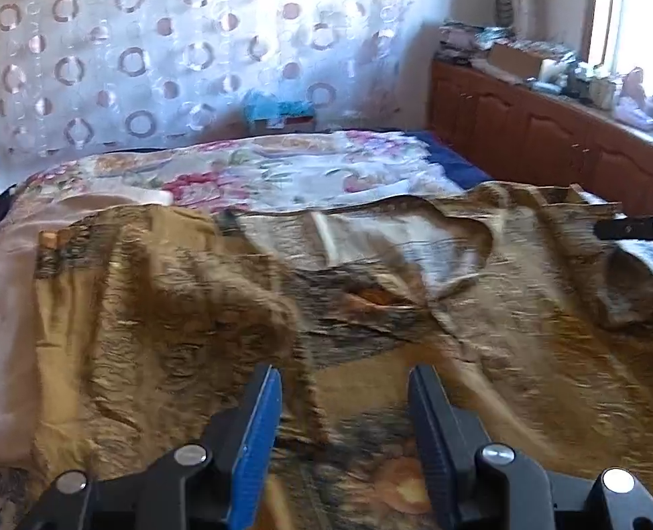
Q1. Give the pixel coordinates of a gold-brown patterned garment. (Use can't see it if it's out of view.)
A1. <484, 361>

